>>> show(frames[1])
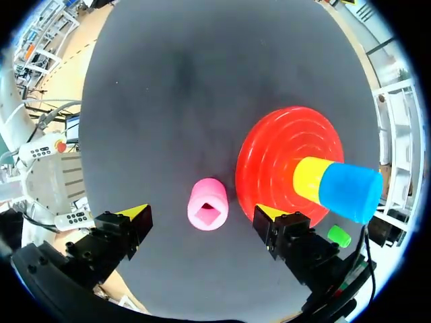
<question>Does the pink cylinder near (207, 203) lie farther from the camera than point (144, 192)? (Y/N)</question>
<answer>N</answer>
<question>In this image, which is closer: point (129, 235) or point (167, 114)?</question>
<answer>Point (129, 235) is closer to the camera.</answer>
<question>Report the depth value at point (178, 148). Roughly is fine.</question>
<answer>Somewhere near 159mm.</answer>
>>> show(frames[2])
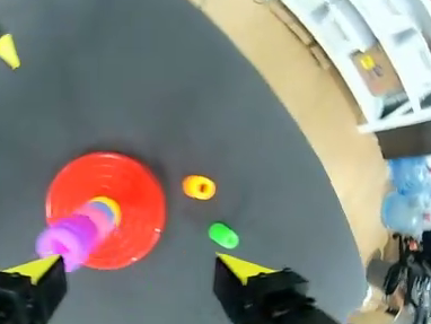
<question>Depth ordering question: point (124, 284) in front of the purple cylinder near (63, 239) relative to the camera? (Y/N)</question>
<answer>N</answer>
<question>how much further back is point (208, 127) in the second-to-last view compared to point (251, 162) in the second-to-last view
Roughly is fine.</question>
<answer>by 21mm</answer>
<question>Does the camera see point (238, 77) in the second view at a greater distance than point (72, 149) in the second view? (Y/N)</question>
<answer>Y</answer>
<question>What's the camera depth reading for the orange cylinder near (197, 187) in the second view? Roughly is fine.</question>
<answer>Roughly 303mm.</answer>
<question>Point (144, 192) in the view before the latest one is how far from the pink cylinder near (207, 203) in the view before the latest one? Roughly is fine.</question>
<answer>Just about 97mm.</answer>
